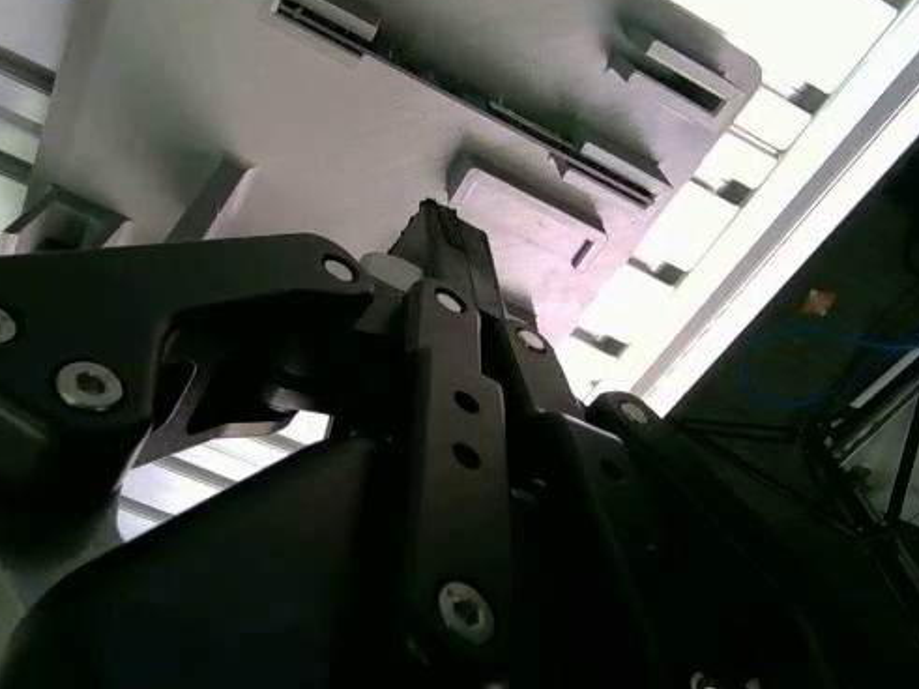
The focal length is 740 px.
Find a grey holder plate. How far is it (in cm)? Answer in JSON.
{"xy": [324, 36], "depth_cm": 22.5}
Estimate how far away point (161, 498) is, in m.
0.378
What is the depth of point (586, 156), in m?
0.241
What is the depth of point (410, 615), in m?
0.064
